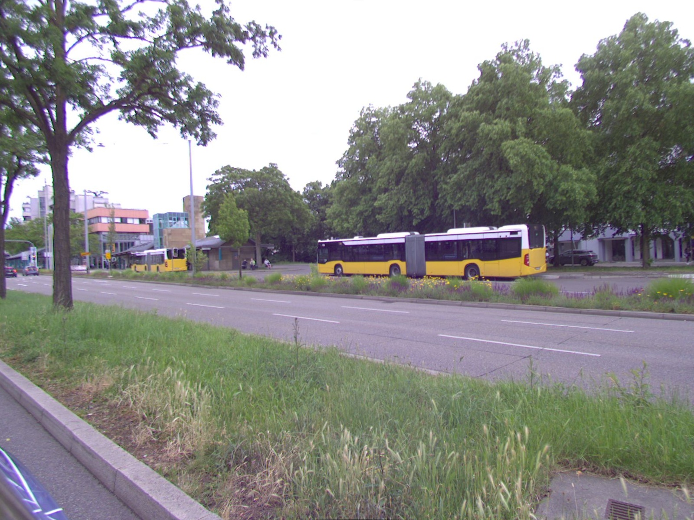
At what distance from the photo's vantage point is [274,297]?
21345 millimetres

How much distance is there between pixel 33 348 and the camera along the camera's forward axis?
275 inches

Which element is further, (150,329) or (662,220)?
(662,220)

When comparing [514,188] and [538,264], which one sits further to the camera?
[514,188]

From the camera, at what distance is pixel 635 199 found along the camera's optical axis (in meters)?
25.0

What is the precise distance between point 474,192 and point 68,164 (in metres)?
22.1

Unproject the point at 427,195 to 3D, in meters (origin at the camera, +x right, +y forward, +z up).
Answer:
(6.00, 32.17, 4.68)

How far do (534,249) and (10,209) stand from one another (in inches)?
956

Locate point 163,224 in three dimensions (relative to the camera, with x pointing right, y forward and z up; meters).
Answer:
(-29.35, 70.33, 5.59)

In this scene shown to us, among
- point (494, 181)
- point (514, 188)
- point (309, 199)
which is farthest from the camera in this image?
point (309, 199)

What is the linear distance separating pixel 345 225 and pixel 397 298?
20.7 m

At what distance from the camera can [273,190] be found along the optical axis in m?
48.7

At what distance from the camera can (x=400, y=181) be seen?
118 feet

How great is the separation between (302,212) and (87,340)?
46429 millimetres

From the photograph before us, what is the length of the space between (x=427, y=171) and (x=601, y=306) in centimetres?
2285

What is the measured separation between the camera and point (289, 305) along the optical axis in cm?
1658

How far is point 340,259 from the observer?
34027 millimetres

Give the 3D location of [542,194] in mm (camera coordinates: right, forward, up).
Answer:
(11832, 25739, 3871)

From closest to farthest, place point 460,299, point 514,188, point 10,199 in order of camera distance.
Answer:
1. point 460,299
2. point 10,199
3. point 514,188

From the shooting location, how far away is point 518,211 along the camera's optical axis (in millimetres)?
27415

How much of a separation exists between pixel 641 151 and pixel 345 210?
21.9m

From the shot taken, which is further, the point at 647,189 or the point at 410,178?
the point at 410,178

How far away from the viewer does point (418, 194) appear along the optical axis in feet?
106
